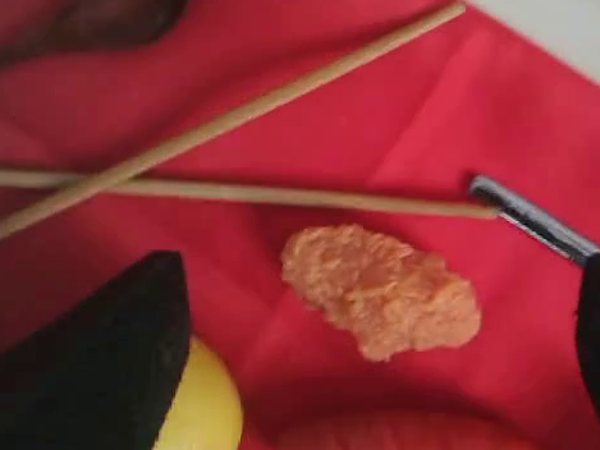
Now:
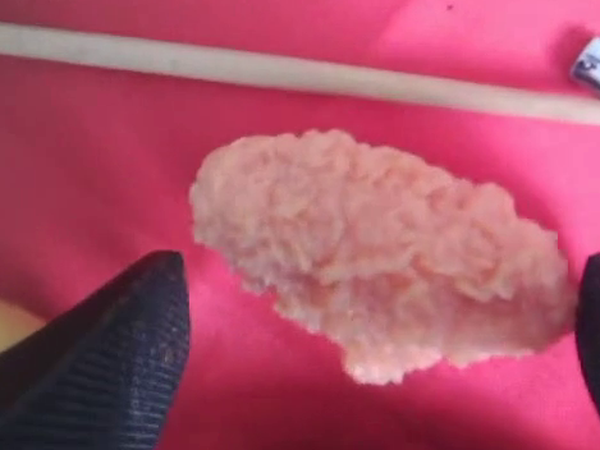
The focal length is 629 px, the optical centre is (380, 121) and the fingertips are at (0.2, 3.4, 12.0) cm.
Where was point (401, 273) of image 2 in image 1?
[387, 295]
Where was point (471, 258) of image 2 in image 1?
[423, 289]
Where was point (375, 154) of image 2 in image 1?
[374, 237]
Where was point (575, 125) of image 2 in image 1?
[472, 220]
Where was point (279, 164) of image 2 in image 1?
[326, 241]
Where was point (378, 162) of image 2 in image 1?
[376, 241]
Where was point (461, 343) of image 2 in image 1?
[418, 333]
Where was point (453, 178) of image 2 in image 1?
[414, 250]
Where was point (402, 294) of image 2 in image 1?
[388, 306]
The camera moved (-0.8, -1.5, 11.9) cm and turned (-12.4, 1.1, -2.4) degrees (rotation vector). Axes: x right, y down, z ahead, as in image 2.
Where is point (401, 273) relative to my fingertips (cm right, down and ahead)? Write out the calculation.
Match in image 1: (387, 295)
Lens distortion: small
Without the rotation = (387, 295) rotated by (12.4, -1.1, 2.4) degrees = (371, 155)
Shift in y = 155 - 273 = -118 px
Pixels from centre = 155 - 121 = 34 px
Depth = (focal length × move down - pixels from centre × move ahead) / shift = (629 × (-1.5) - 34 × 11.9) / (-118) = (-943.5 - 404.6) / (-118) = -1348.1 / (-118) = 11.4 cm
Right of the camera = (x - centre x) × depth / focal length = (401 - 380) × 11.4 / 629 = 0.4 cm
Down from the camera = (y - centre y) × depth / focal length = (273 - 121) × 11.4 / 629 = 2.8 cm
Offset = (right, down, depth) - fingertips = (0.4, 2.8, 11.4) - (0.2, 3.4, 12.0) = (0.2, -0.6, -0.6) cm
Between the fingers? yes
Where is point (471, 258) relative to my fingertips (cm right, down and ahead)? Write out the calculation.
Match in image 1: (423, 289)
Lens distortion: small
Without the rotation = (423, 289) rotated by (12.4, -1.1, 2.4) degrees = (406, 150)
Shift in y = 150 - 258 = -108 px
Pixels from centre = 150 - 121 = 29 px
Depth = (focal length × move down - pixels from centre × move ahead) / shift = (629 × (-1.5) - 29 × 11.9) / (-108) = (-943.5 - 345.1) / (-108) = -1288.6 / (-108) = 11.9 cm
Right of the camera = (x - centre x) × depth / focal length = (471 - 380) × 11.9 / 629 = 1.7 cm
Down from the camera = (y - centre y) × depth / focal length = (258 - 121) × 11.9 / 629 = 2.6 cm
Offset = (right, down, depth) - fingertips = (1.7, 2.6, 11.9) - (0.2, 3.4, 12.0) = (1.5, -0.8, -0.1) cm
Between the fingers? yes
